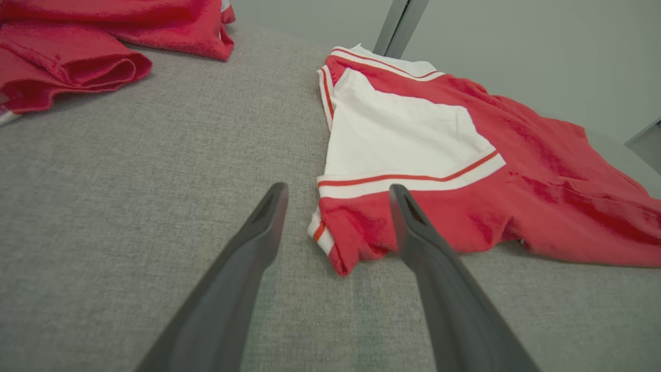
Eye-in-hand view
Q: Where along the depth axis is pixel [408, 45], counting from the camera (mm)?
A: about 622 mm
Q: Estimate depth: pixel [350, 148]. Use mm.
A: about 183 mm
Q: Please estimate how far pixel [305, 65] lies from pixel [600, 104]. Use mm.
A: about 1007 mm
